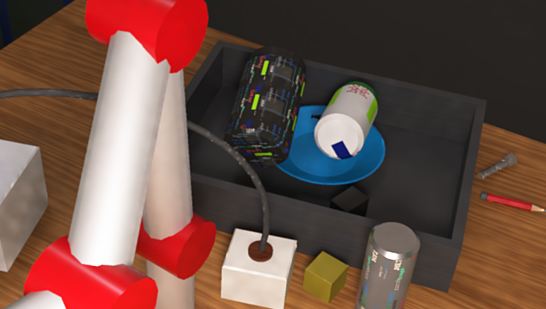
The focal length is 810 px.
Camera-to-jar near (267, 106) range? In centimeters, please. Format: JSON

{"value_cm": 102.3}

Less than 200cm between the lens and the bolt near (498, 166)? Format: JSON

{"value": true}

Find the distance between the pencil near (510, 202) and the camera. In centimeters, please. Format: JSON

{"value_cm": 107.2}

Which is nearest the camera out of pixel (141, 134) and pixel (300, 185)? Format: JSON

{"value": "pixel (141, 134)"}

